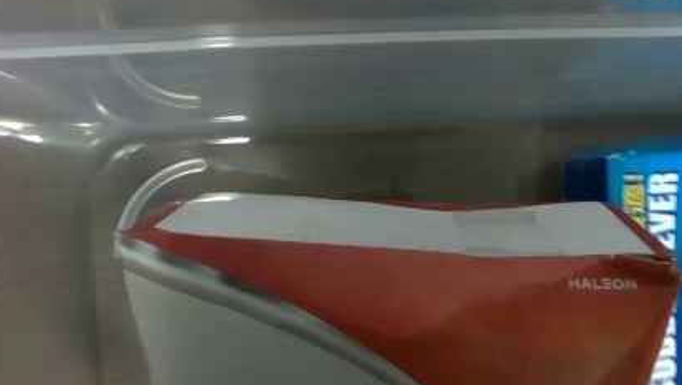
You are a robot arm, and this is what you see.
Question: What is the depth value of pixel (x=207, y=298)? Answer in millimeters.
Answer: 63

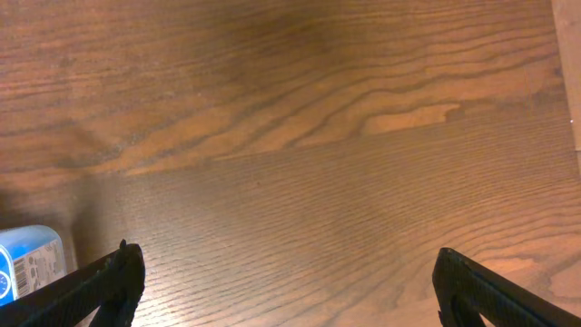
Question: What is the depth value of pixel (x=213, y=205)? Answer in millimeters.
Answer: 264

